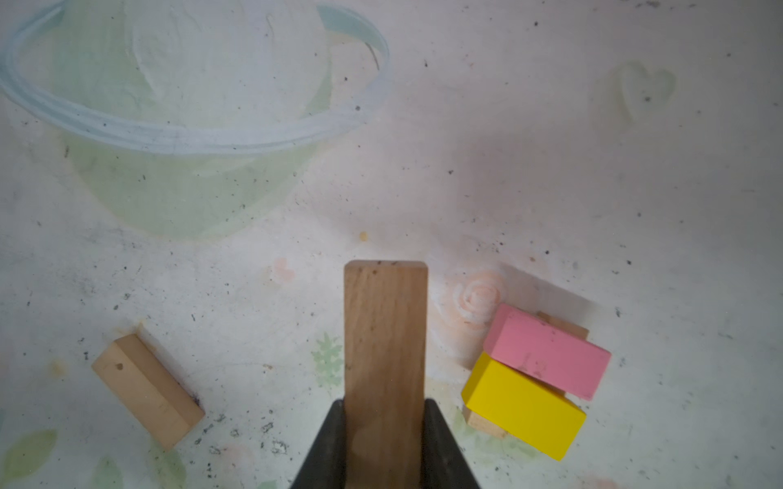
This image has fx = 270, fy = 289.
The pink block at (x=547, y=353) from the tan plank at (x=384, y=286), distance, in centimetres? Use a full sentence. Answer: Taking depth into account, the pink block at (x=547, y=353) and the tan plank at (x=384, y=286) are 12.4 cm apart.
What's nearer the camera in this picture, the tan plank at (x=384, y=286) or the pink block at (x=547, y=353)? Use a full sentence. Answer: Out of the tan plank at (x=384, y=286) and the pink block at (x=547, y=353), closest to the camera is the tan plank.
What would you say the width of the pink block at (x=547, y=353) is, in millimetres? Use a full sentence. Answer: To fit around the pink block at (x=547, y=353), the fingers should spread 28 mm.
